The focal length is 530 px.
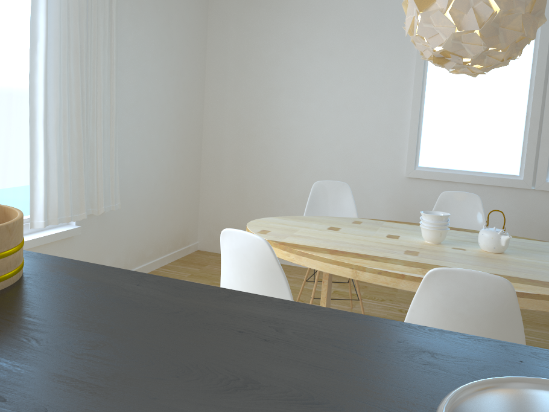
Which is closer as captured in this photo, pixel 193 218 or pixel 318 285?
pixel 318 285

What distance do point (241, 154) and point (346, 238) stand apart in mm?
2271

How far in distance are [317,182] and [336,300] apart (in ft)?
2.99

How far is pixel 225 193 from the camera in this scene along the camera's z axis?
496cm

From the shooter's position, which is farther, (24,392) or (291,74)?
(291,74)

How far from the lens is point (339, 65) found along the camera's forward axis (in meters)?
4.43

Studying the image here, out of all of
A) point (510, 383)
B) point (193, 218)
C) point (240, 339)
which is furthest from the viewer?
point (193, 218)

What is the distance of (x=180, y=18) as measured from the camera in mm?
4333

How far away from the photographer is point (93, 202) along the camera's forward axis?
11.4 ft

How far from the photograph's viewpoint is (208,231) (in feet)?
16.7

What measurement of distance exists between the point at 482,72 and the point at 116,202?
2498mm

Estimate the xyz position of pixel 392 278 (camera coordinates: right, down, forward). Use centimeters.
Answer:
(49, 30, 225)

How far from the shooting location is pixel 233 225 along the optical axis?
498 cm

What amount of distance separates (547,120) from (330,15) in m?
1.88

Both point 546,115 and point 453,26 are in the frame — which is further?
point 546,115

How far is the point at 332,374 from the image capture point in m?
0.86

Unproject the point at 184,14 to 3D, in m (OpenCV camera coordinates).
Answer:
(-0.75, -1.60, 4.39)

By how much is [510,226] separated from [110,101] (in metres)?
3.11

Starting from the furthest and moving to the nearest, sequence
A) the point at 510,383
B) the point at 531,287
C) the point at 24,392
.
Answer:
the point at 531,287 > the point at 510,383 > the point at 24,392

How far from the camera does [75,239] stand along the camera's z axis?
11.5 ft

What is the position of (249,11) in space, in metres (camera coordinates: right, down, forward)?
(-0.22, -1.71, 4.63)

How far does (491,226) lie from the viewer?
4.20m

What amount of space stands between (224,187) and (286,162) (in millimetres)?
658
